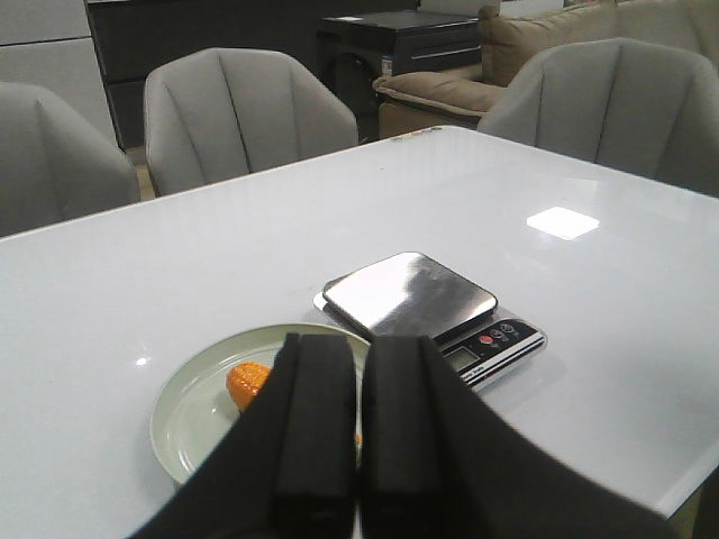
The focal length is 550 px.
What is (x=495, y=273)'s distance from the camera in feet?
2.170

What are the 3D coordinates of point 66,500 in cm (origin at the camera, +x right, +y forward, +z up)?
(-21.2, 40.0, -18.4)

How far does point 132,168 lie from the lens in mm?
1039

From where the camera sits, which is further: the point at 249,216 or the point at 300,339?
the point at 249,216

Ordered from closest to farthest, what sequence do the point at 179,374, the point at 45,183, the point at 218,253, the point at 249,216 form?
the point at 179,374 < the point at 218,253 < the point at 249,216 < the point at 45,183

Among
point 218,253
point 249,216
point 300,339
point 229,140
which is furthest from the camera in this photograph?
point 229,140

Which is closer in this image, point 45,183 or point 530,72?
point 45,183

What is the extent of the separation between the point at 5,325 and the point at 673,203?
884 mm

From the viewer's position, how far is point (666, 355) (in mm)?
523

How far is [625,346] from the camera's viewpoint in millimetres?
536

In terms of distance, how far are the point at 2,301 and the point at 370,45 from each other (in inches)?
71.51

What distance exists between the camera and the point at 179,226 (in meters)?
0.805

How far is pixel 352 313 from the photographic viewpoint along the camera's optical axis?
52.9cm

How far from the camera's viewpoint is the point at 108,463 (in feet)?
1.404

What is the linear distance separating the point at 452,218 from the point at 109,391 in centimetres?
49.7

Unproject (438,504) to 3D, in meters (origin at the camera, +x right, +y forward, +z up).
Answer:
(0.011, 0.076, -0.036)

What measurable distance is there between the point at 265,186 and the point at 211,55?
482 millimetres

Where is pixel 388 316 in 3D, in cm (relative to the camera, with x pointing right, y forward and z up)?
(2.6, 52.4, -6.8)

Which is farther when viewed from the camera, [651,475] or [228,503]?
[651,475]

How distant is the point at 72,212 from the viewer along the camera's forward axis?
1049 millimetres

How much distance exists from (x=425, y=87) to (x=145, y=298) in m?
1.477

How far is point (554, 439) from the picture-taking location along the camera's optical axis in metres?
0.440

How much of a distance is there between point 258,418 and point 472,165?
948 mm
